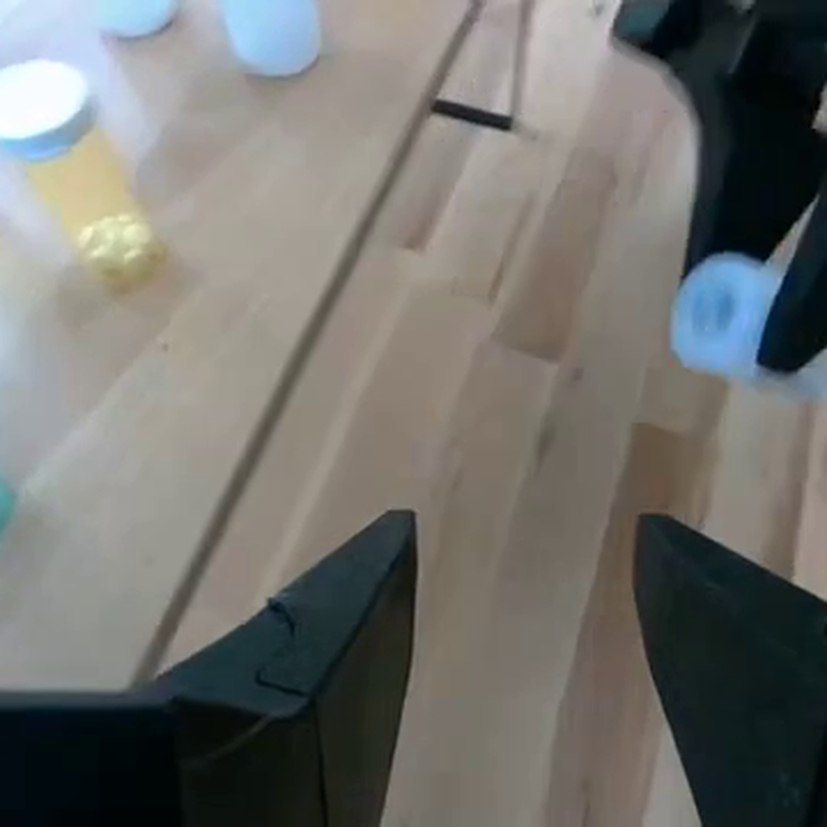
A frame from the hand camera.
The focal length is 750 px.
Test item: indicate whether the round cap seen at column 31, row 106 is located left or right of the gripper. -> Left
Test item: indicate whether the white bottle seen at column 274, row 44 is located left or right of the gripper. -> Left
Is the gripper going to be short of the round cap seen at column 31, row 106 even after moving 2.5in in the direction it points? -> Yes
For the gripper to line up with the white bottle seen at column 274, row 44, what vertical move in the end effector's frame is needed? -> Up 3.6in
Looking down the gripper's axis, how far ahead of the tips is the white bottle seen at column 274, row 44? -> About 7.6in
